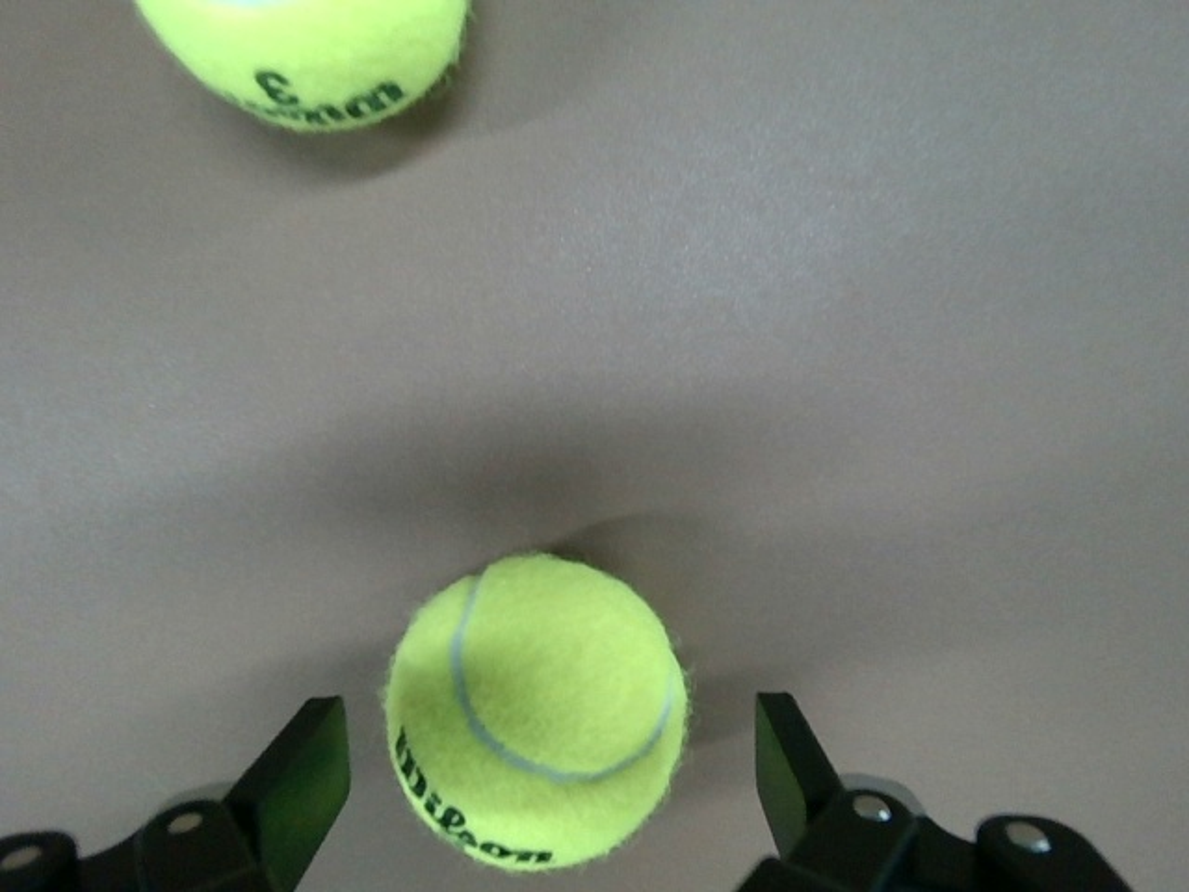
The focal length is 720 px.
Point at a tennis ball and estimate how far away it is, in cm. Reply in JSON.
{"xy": [539, 705], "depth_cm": 14.1}
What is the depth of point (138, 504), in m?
0.195
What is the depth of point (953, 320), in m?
0.179
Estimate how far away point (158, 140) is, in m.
0.182
